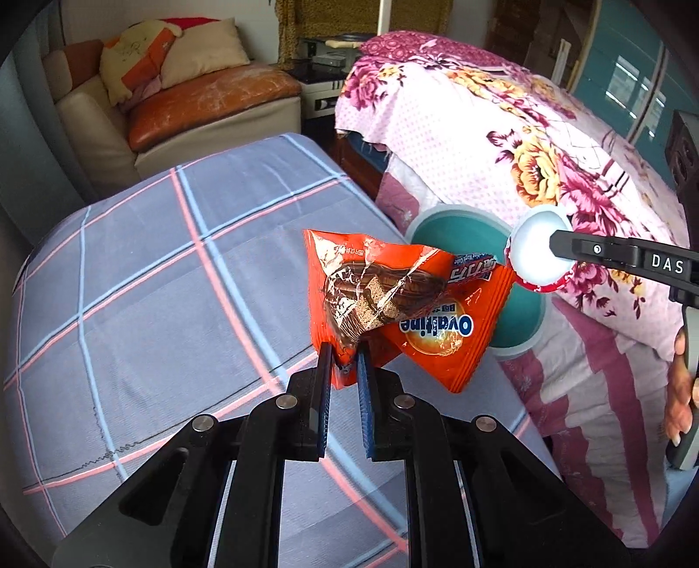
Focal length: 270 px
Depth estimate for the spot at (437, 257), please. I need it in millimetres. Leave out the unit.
90

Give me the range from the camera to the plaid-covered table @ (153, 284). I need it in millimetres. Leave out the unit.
210

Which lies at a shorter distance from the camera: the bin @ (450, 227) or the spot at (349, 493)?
spot at (349, 493)

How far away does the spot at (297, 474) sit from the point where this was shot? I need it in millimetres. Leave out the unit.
145

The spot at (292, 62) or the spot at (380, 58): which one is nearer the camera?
spot at (380, 58)

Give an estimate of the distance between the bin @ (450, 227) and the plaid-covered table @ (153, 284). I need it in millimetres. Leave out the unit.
403

